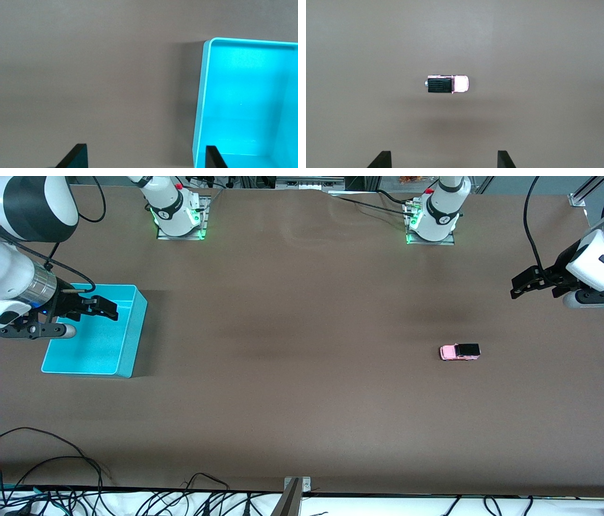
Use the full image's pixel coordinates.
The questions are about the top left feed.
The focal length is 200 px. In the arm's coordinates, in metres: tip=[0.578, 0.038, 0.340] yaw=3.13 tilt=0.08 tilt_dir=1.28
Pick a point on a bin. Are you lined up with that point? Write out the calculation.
Bin: pixel (202, 101)
Where the gripper would land: (158, 73)
Gap right in the picture ≈ 0.094 m
Gap up in the picture ≈ -0.045 m
Picture right, in the arm's axes = (cos(yaw), sin(yaw)) = (cos(3.13), sin(3.13)) = (-1.000, 0.012)
Picture up, in the arm's axes = (-sin(yaw), cos(yaw)) = (-0.012, -1.000)
Move = gap right · picture right + gap up · picture up = 0.094 · (-1.000, 0.012) + (-0.045) · (-0.012, -1.000) = (-0.093, 0.046) m
Goal = tip + move = (0.578, 0.038) + (-0.093, 0.046) = (0.485, 0.084) m
Length of the move = √((-0.093)² + 0.046²) = 0.104 m
Lined up (within 0.02 m)? 0.104 ≥ 0.02, so no
